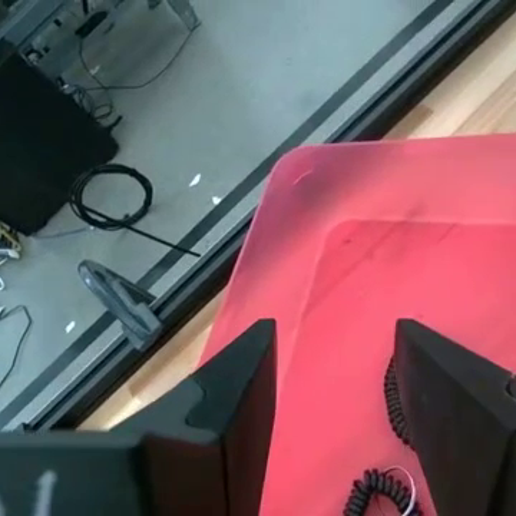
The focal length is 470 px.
- gripper tip distance to the pink tray at (488, 235): 19.5 centimeters
- the black spring keychain at (380, 485) offset from fingertips: right 3.2 centimeters / down 12.8 centimeters / forward 8.3 centimeters
